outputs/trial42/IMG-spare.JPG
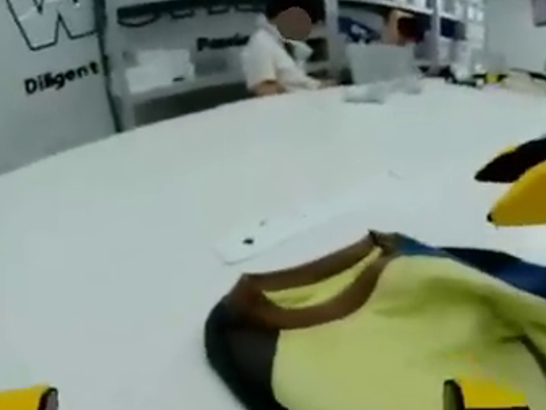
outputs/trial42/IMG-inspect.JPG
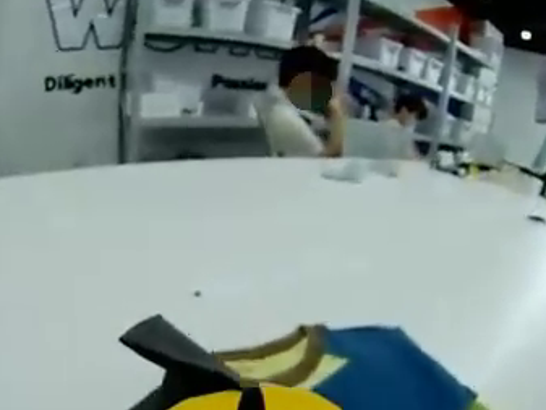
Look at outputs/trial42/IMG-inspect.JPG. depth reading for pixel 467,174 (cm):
140.5
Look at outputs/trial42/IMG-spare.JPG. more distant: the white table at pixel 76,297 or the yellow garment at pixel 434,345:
white table
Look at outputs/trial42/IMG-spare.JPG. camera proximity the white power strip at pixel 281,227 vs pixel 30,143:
white power strip at pixel 281,227
